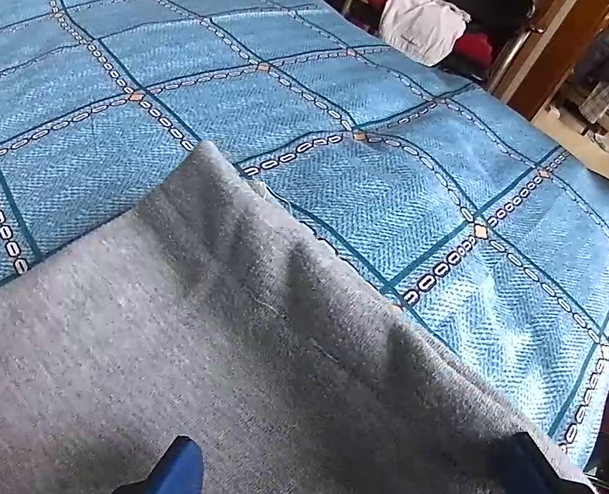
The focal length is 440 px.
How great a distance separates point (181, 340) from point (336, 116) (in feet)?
0.841

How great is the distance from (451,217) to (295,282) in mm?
170

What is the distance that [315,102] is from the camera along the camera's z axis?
0.364 meters

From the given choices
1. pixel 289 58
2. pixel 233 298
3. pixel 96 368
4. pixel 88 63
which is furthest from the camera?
pixel 289 58

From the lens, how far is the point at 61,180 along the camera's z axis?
0.770 ft

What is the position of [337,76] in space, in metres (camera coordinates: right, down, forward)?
(0.028, -0.170, 0.413)

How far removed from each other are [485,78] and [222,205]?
4.210 feet

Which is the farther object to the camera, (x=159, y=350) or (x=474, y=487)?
(x=159, y=350)

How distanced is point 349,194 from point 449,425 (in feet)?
0.543

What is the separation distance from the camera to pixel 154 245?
0.566 ft

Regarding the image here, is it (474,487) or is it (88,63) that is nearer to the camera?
(474,487)

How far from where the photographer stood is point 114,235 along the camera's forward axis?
17.1cm

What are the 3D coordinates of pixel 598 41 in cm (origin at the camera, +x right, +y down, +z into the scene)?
(215.4, -171.1, 257.7)

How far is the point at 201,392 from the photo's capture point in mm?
143

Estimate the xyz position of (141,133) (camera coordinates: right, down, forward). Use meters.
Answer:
(-0.111, -0.080, 0.280)

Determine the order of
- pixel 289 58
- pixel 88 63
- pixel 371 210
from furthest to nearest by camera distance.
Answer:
1. pixel 289 58
2. pixel 88 63
3. pixel 371 210

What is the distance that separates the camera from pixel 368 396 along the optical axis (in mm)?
143

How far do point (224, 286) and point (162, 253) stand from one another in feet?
0.101

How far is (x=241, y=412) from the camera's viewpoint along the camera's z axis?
14.2 centimetres

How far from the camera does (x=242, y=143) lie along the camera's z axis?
0.297 m

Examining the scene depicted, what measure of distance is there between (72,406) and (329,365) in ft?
0.298

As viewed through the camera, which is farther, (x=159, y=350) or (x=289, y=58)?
(x=289, y=58)

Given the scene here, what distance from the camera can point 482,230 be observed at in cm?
30.0
